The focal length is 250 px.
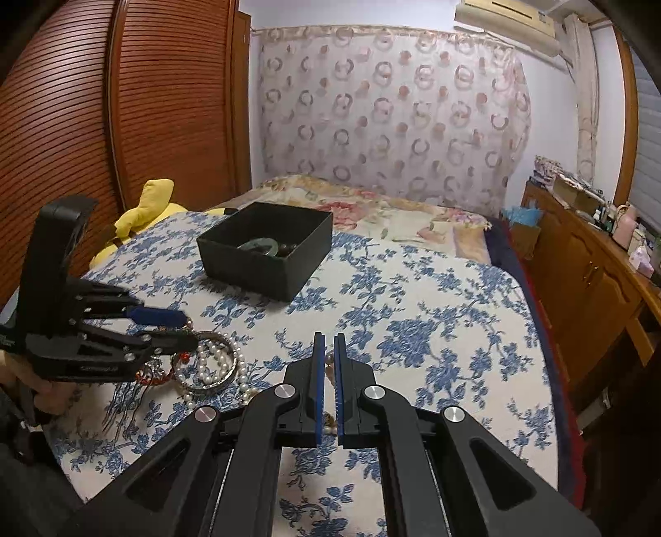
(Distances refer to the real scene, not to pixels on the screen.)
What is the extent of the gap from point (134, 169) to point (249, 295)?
902 millimetres

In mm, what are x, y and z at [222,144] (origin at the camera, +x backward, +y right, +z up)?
(-1165, -580, 736)

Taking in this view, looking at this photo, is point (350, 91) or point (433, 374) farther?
point (350, 91)

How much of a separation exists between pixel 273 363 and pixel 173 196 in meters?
1.093

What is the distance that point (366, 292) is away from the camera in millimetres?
290

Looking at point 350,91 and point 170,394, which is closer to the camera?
point 170,394

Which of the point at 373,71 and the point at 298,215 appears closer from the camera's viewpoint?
the point at 298,215

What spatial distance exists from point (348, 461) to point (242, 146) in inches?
70.13

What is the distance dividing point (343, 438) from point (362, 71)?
2235 mm

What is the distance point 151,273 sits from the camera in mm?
311

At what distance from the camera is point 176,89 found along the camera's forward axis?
0.724m

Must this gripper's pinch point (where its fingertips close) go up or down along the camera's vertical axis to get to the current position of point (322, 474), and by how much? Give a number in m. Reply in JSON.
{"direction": "down", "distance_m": 0.095}

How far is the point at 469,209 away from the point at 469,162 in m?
0.403

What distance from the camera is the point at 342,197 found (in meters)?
1.358

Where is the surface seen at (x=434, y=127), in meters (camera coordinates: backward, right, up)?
(-1.611, 0.823, 1.181)

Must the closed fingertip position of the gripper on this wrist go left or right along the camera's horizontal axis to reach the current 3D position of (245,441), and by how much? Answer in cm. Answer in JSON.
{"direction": "left", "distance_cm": 2.4}

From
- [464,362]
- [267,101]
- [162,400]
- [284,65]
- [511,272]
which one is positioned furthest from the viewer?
[267,101]

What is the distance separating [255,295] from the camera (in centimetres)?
28.1

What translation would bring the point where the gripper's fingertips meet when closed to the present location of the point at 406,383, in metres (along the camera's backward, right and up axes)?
(-0.065, 0.064, -0.052)

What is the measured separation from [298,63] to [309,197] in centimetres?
140.2

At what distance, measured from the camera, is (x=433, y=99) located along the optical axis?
1.477 meters

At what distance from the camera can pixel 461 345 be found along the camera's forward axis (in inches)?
8.82

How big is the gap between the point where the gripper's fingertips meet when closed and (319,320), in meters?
0.125

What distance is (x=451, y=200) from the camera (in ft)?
6.210

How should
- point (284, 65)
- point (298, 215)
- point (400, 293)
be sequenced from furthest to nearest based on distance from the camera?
point (284, 65) → point (298, 215) → point (400, 293)

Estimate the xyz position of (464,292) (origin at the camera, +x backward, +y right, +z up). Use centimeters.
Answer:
(-29.1, 17.1, -1.7)

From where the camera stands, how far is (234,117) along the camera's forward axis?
113.9cm
